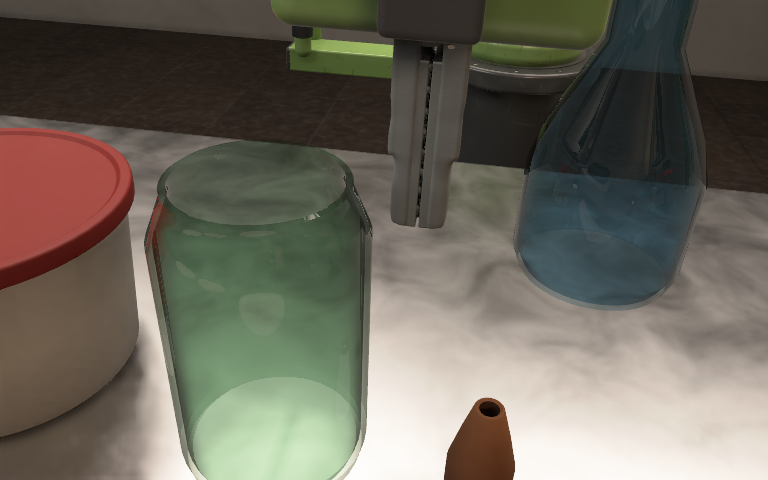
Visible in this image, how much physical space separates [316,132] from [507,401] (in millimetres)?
2584

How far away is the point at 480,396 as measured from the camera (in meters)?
0.323

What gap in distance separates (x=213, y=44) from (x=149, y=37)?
0.403 meters

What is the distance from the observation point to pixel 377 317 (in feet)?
1.217

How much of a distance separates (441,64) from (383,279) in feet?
0.611

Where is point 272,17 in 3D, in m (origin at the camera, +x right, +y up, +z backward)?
(-0.648, 1.292, -3.887)

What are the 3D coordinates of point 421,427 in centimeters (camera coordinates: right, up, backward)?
(1.7, -8.5, -30.5)

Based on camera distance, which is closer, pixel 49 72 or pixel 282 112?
pixel 282 112

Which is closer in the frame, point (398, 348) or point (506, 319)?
point (398, 348)

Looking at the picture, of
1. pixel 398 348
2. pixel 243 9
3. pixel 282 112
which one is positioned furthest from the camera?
pixel 243 9

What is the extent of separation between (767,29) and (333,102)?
2.314 meters

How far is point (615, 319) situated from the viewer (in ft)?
1.237

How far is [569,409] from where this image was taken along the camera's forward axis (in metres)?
0.318

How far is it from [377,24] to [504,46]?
45.0 centimetres

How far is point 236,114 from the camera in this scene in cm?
296.2

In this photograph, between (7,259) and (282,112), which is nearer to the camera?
(7,259)

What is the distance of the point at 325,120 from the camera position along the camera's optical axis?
2941mm

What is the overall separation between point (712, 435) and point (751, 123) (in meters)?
3.250

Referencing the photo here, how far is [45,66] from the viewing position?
3.410 metres

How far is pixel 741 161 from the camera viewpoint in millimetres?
2732

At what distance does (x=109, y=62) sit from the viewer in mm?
3500

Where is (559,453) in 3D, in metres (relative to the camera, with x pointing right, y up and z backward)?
(0.077, -0.094, -0.295)

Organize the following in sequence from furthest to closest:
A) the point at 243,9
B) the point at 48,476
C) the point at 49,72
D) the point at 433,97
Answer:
the point at 243,9 > the point at 49,72 > the point at 48,476 > the point at 433,97
